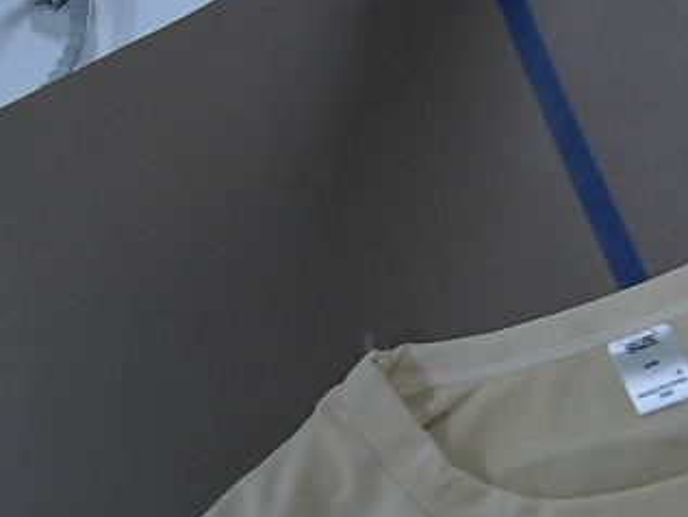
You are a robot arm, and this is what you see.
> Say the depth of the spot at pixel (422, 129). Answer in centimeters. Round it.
Approximately 39 centimeters
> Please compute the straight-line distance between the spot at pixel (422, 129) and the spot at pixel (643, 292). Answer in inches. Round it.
Approximately 4 inches
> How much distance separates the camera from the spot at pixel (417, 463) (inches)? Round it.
Approximately 13 inches
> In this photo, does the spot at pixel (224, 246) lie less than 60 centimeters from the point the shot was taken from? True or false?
True
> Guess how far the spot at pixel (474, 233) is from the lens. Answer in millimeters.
Approximately 367 millimeters
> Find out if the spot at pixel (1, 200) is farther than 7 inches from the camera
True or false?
True
